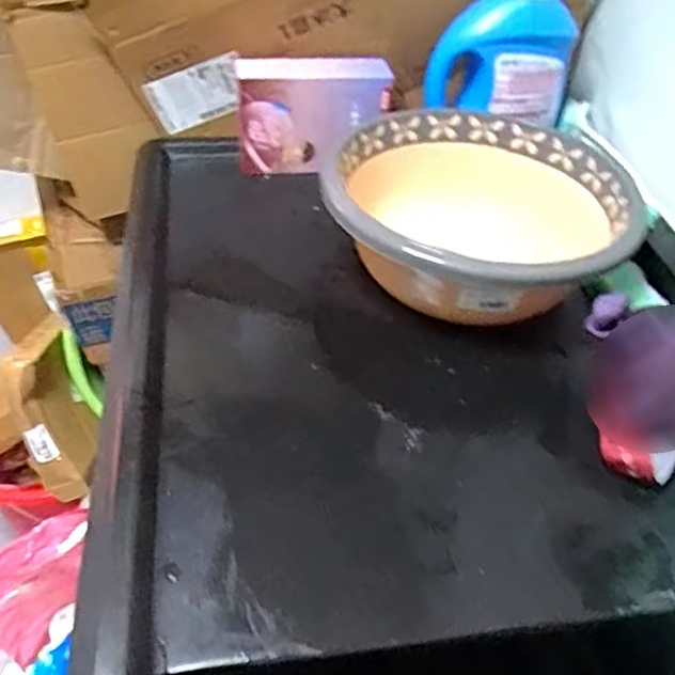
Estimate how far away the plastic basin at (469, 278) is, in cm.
73.2
